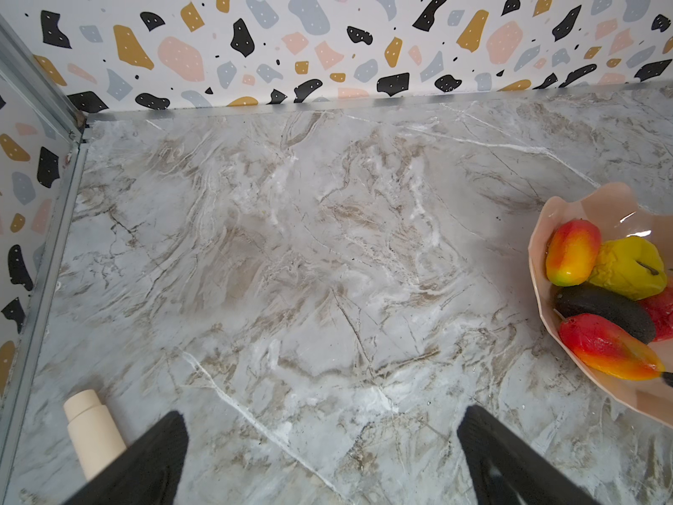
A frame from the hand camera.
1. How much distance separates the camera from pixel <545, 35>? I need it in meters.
Close to 0.468 metres.
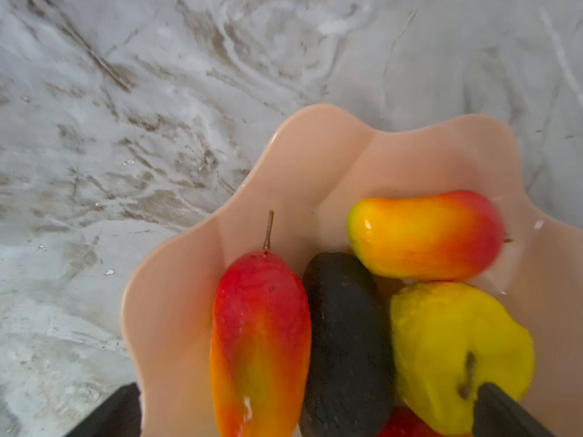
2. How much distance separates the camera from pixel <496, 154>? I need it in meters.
Close to 0.162 metres.
